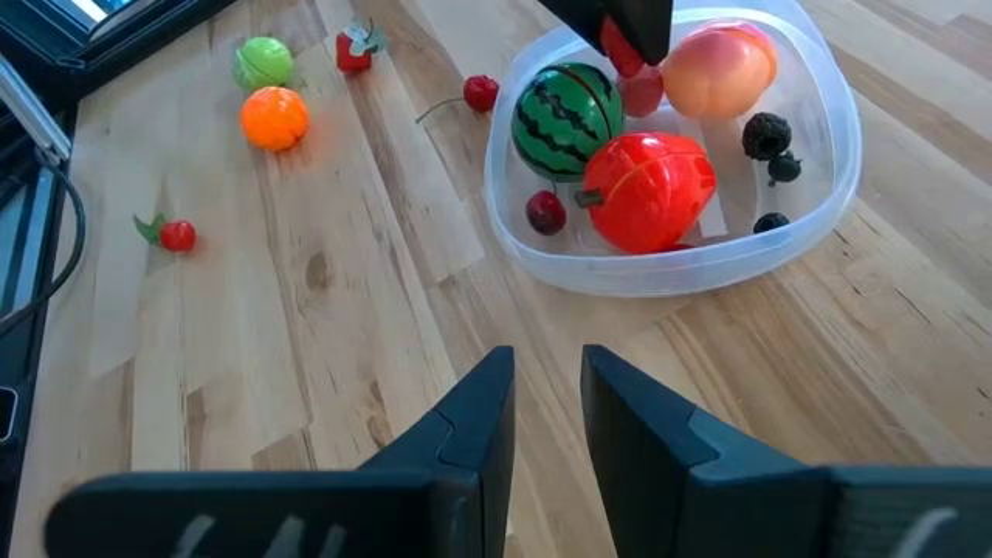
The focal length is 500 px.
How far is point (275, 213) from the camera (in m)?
0.40
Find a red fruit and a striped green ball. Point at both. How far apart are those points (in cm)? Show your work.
Red fruit: pixel (648, 189), depth: about 24.5 cm
Striped green ball: pixel (566, 120), depth: about 27.2 cm
Gap in the image plane: about 5.6 cm
Depth gap = 27.2 - 24.5 = 2.7 cm
Straight-line distance = sqrt(gap in the image plane^2 + depth gap^2) = sqrt(5.6^2 + 2.7^2) = 6.2 cm
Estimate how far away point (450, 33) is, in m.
0.44
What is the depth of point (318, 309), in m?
0.33
